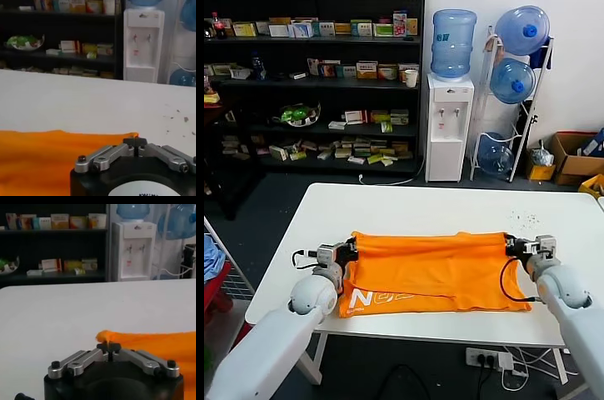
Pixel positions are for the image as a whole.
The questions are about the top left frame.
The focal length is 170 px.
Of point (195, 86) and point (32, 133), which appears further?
point (195, 86)

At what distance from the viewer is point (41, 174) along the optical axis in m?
0.270

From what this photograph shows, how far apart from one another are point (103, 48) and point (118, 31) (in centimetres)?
30.8

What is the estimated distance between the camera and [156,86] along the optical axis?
47.4 cm

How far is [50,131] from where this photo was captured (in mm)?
347

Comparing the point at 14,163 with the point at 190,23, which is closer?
the point at 14,163

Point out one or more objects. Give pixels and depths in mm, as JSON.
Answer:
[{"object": "shirt", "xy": [33, 155], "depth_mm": 295}]

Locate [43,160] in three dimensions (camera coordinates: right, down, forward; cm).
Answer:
(-8.3, 9.8, 28.7)

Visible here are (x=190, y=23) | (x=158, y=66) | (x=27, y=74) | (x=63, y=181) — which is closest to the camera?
(x=63, y=181)

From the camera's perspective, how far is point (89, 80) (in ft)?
1.744

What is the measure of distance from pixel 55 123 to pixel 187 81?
4.585 ft

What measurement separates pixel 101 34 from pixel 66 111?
1.473 m

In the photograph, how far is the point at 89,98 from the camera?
1.468 feet

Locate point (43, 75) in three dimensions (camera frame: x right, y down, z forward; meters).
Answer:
(-0.166, -0.071, 0.579)

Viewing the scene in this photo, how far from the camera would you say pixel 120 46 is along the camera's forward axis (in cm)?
160.6

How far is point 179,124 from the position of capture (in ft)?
1.104

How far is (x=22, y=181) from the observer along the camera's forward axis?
0.267 metres

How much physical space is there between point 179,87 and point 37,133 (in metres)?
0.373
